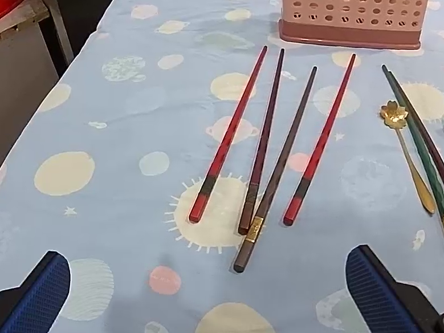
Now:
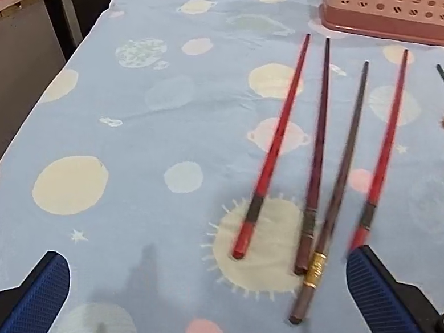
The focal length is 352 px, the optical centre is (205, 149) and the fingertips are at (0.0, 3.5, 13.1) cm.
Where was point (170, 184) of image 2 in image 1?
[143, 169]
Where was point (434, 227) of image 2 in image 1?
[364, 198]
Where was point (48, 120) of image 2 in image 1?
[45, 125]
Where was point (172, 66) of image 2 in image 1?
[148, 78]
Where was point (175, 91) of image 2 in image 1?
[150, 98]
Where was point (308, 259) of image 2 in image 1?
[249, 221]
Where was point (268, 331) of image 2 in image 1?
[216, 276]
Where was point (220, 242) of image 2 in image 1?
[180, 210]
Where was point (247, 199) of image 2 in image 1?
[202, 178]
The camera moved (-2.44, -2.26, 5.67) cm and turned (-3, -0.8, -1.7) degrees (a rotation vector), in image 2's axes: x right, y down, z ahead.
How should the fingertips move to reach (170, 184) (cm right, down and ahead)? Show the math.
Same point in image 1: (143, 169)
Lens distortion: small
Corrected for the turn = (143, 169) rotated by (3, 0.8, 1.7) degrees = (148, 149)
Parallax in y = 149 − 184 = -35 px
Pixels from centre = 149 − 149 = 0 px
Depth = (focal length × move down − pixels from centre × move ahead) ÷ parallax = (352 × (-2.26) − 0 × 5.67) ÷ (-35) = (-795.52 − 0) ÷ (-35) = -795.52 ÷ (-35) = 22.7 cm
Right of the camera = (x − centre x) × depth ÷ focal length = (170 − 205) × 22.7 ÷ 352 = -2.3 cm
Down from the camera = (y − centre y) × depth ÷ focal length = (184 − 149) × 22.7 ÷ 352 = 2.3 cm
From the fingertips = (right, down, depth) − fingertips = (-2.3, 2.3, 22.7) − (0.0, 3.5, 13.1) = (-2.3, -1.2, 9.6) cm
Would the fingertips close on that exact spot? no
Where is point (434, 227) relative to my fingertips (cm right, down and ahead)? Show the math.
Same point in image 1: (364, 198)
Lens distortion: too large to triangulate
Depth ≈ 18.4 cm
Right of the camera ≈ 14.5 cm
Down from the camera ≈ 4.9 cm
From the fingertips = (right, down, depth) − fingertips = (14.5, 4.9, 18.4) − (0.0, 3.5, 13.1) = (14.5, 1.4, 5.3) cm
Would the fingertips close on that exact spot? no
